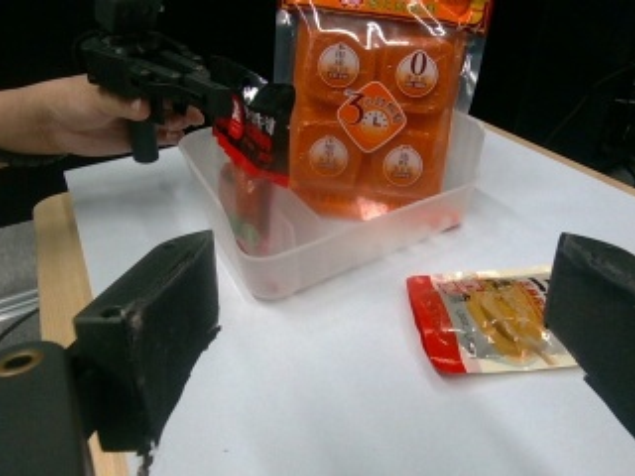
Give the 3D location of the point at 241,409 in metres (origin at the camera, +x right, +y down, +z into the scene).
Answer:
(-0.046, 0.104, 0.263)

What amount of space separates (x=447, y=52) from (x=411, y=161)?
0.096m

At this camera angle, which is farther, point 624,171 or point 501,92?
point 624,171

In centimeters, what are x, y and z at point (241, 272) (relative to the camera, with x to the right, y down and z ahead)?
(-5.7, 2.6, 33.0)

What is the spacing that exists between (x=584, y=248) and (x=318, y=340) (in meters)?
0.237

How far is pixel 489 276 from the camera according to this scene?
0.331 m

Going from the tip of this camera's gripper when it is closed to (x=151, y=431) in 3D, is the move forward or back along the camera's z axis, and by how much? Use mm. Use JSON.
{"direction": "back", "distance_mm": 43}

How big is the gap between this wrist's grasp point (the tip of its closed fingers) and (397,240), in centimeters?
25.7

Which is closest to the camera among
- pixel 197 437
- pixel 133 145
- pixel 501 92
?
pixel 197 437

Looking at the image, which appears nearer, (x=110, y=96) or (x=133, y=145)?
(x=110, y=96)

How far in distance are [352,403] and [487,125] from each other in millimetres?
482

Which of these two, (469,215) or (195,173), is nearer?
(195,173)

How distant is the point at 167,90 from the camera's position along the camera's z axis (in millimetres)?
327

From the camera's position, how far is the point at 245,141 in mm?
306

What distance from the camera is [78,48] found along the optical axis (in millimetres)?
343

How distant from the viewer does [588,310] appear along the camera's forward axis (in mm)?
79

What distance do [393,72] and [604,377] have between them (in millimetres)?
338

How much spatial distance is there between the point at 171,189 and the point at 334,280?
23.4 centimetres

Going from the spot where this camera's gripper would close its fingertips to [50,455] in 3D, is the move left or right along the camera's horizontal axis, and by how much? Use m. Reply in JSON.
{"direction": "left", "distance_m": 0.042}

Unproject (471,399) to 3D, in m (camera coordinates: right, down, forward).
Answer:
(0.094, 0.099, 0.259)

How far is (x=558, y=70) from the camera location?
134.3 centimetres

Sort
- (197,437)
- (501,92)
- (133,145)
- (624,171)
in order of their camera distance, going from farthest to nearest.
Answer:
(624,171) → (501,92) → (133,145) → (197,437)

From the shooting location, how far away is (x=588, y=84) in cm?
133.1

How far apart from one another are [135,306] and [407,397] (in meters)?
0.231

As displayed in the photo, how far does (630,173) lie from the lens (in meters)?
1.641

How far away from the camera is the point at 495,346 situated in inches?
10.79

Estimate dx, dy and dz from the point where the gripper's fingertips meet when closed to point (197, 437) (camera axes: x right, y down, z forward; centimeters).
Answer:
(-8.3, 10.8, 13.9)
